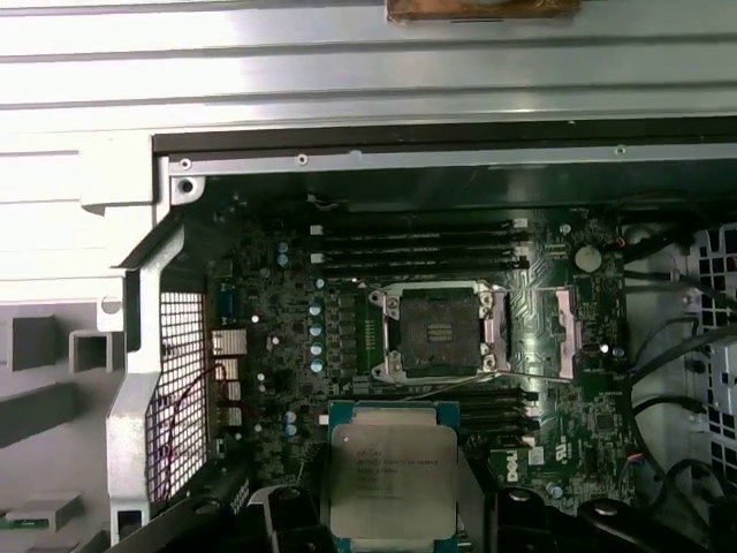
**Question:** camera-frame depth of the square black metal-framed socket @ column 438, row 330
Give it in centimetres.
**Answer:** 33.9

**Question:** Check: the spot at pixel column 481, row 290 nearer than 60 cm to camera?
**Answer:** Yes

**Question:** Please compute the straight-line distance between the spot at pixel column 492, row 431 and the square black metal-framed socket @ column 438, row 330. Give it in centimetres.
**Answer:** 8.4

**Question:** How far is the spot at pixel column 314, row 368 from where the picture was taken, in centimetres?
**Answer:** 33.0

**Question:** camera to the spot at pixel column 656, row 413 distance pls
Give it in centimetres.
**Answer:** 35.4

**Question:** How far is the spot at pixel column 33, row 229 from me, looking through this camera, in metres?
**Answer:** 0.362

